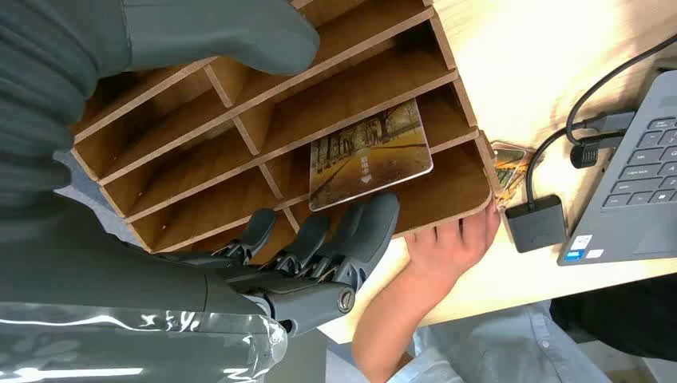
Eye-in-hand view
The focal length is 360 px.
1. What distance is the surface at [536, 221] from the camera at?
It's roughly 0.389 m from the lens.
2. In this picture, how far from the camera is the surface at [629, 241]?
The surface at [629, 241] sits about 0.415 m away.
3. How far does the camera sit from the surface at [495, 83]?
Looks like 0.301 m.
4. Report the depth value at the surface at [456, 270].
0.391 m or so.
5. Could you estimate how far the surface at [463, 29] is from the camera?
Approximately 0.273 m.
